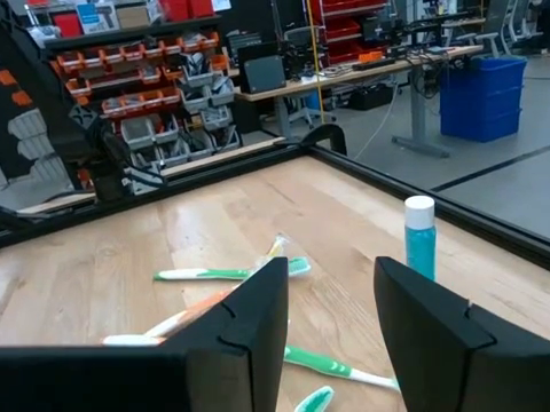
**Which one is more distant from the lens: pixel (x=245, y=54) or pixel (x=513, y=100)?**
pixel (x=513, y=100)

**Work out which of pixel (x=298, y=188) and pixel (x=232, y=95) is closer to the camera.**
pixel (x=298, y=188)

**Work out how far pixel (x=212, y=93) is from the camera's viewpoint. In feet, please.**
7.2 feet

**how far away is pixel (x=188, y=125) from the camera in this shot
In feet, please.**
7.5 feet

